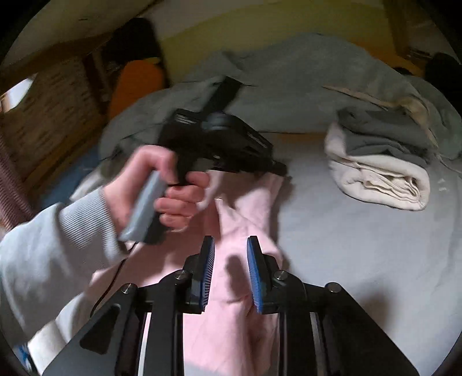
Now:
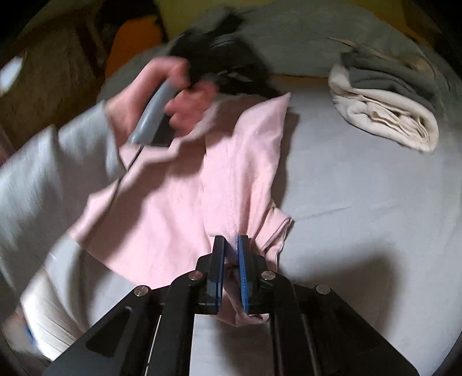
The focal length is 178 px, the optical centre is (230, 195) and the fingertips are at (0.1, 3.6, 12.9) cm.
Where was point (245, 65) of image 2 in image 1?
[240, 148]
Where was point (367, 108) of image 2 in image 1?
[361, 176]
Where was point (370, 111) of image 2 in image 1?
[364, 179]
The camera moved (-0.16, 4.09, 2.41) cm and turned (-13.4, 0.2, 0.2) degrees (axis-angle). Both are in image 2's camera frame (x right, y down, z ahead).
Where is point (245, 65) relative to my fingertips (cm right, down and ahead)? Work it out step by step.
Match in image 1: (240, 148)
Lens distortion: too large to triangulate
Estimated depth ≈ 13.8 cm
Right of the camera ≈ 1.5 cm
Down from the camera ≈ -12.6 cm
Offset = (right, down, depth) - fingertips = (1.5, -12.6, 13.8) - (0.1, 3.6, 12.9) = (1.4, -16.2, 0.9) cm
Would the fingertips close on that exact spot? no
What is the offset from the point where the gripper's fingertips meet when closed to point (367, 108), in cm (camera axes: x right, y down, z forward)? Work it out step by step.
Match in image 1: (361, 176)
Lens distortion: too large to triangulate
Estimated depth ≈ 15.9 cm
Right of the camera ≈ 17.9 cm
Down from the camera ≈ -11.4 cm
Offset = (right, down, depth) - fingertips = (17.9, -11.4, 15.9) - (0.1, 3.6, 12.9) = (17.8, -15.0, 3.0) cm
Would the fingertips close on that exact spot? no
